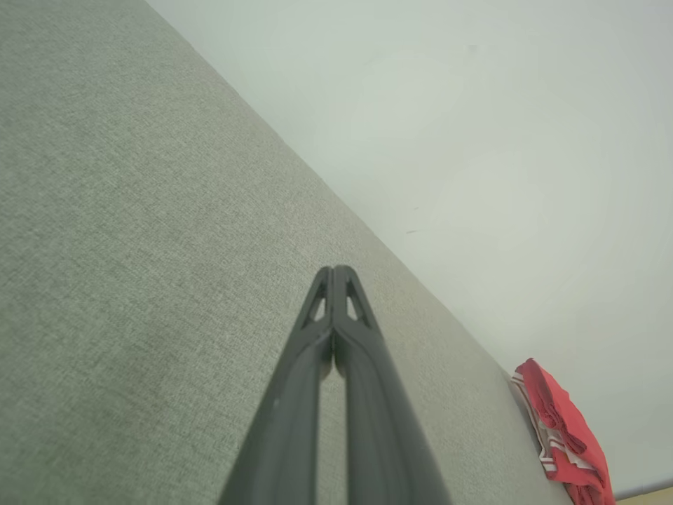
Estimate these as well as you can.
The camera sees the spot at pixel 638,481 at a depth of 41.3 in.
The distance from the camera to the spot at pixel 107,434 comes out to 4.9 in.
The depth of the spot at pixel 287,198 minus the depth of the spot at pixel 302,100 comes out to -9.1 in.
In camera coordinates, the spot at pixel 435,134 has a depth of 22.5 in.
